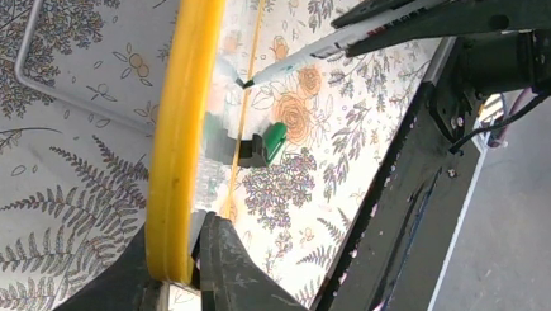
the marker located at (367, 28) L-R distance from jaws - right: 8.7cm
depth of the marker located at (367, 28) - 27.1cm
